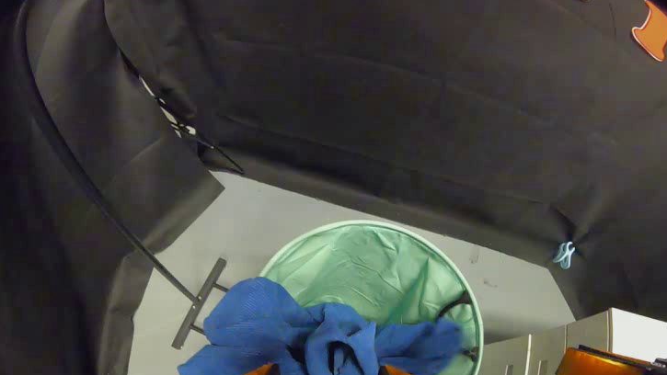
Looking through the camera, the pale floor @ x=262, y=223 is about 40in away.
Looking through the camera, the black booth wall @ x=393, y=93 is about 27in away.
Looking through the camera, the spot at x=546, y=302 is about 37in away.
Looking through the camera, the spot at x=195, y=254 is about 36in away.
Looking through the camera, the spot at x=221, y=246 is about 37in away.
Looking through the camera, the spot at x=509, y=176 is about 30in away.
